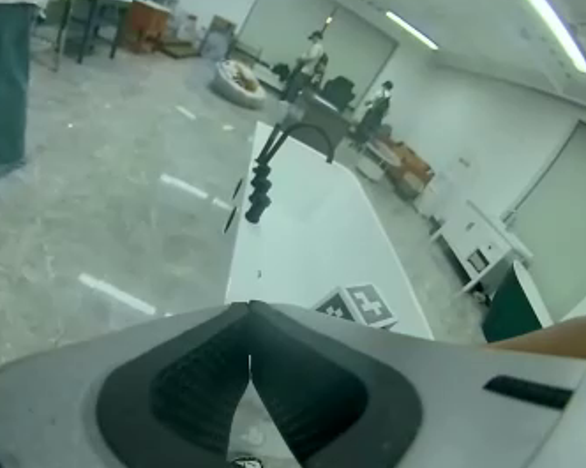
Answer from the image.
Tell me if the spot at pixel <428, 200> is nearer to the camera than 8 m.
yep
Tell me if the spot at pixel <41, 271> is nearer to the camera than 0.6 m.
nope
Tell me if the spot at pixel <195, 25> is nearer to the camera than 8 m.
yep
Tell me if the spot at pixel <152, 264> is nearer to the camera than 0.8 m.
nope
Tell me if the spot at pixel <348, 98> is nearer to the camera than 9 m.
yep
